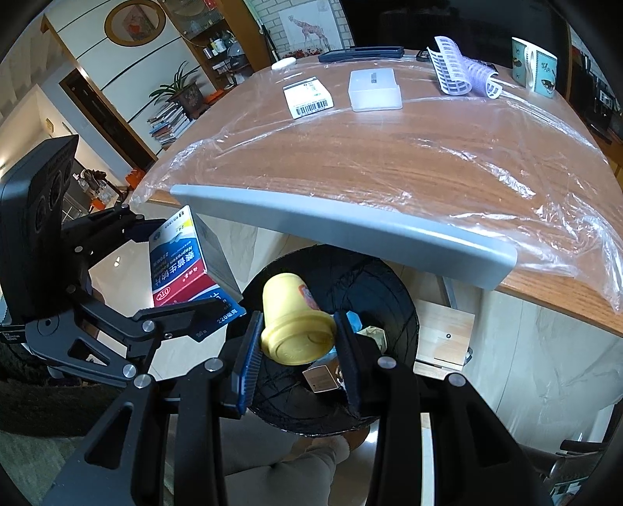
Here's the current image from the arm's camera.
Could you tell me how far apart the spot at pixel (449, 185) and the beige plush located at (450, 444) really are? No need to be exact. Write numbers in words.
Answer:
no beige plush in view
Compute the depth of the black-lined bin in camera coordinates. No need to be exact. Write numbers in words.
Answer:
eleven inches
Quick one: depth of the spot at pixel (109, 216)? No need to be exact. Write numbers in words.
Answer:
six inches
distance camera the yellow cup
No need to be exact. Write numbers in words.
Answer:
four inches
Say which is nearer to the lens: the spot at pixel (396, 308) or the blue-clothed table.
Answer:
no blue-clothed table visible
